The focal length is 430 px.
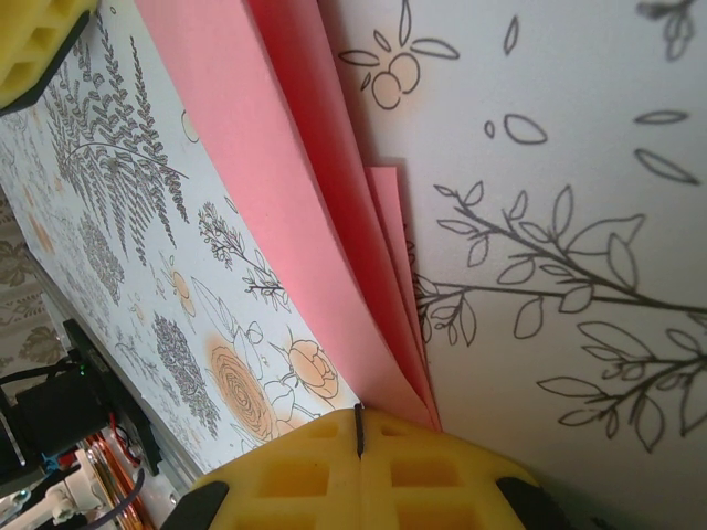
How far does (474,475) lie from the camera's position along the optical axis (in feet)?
0.209

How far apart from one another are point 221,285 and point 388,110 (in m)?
0.084

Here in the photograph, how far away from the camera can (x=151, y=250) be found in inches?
6.37

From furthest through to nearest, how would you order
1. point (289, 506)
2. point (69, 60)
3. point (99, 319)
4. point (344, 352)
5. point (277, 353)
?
point (99, 319)
point (69, 60)
point (277, 353)
point (344, 352)
point (289, 506)

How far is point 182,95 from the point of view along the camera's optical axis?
0.087m

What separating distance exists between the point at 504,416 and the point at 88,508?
1452 millimetres

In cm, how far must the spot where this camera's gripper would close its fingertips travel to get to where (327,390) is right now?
1.4

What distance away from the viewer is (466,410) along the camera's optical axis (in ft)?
0.232

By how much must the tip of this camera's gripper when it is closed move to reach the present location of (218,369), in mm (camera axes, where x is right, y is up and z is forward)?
(-52, -3, 64)

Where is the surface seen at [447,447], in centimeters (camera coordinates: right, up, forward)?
(1.5, -3.1, 7.2)

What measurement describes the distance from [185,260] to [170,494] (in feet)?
1.056

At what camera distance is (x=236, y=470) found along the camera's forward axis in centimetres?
6.5

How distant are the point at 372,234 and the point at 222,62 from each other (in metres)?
0.038

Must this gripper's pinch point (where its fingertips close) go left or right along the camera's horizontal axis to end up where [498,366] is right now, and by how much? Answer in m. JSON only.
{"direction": "right", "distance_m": 0.019}

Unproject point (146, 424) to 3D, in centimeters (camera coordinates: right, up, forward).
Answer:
(-16.6, -12.6, 33.7)

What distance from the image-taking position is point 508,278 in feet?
0.184

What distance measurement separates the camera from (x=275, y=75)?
0.064 m

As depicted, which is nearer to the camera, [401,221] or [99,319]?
[401,221]

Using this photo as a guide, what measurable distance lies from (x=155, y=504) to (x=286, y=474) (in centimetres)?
54.2

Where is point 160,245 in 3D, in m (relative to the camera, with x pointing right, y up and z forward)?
(-0.070, 0.007, 0.152)

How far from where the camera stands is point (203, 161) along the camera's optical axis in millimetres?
105

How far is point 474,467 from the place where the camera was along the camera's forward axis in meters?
0.066

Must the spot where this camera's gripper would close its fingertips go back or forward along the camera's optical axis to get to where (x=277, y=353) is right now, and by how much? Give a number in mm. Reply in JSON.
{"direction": "forward", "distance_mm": 22}

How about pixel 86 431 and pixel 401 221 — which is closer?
pixel 401 221

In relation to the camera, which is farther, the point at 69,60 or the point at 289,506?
the point at 69,60

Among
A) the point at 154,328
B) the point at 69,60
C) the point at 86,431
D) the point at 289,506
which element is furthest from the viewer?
the point at 86,431

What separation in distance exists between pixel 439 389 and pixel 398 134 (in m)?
0.043
